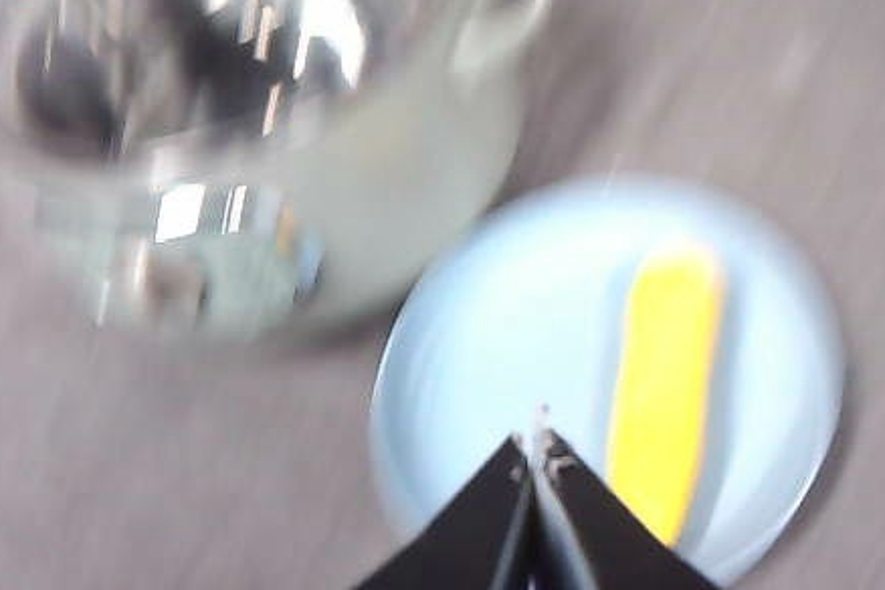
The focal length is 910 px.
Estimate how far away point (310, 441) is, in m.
0.426
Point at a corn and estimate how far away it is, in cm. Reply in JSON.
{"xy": [663, 364], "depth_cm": 37.7}
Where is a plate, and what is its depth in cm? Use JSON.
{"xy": [502, 344], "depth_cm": 43.5}
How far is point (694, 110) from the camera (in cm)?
51.4
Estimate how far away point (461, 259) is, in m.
0.445
